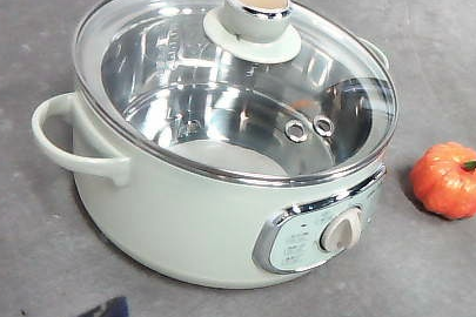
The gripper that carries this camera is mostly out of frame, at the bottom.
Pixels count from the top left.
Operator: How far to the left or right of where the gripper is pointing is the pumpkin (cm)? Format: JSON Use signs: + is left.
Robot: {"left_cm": -14.0}
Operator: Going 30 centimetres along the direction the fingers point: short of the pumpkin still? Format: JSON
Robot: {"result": true}
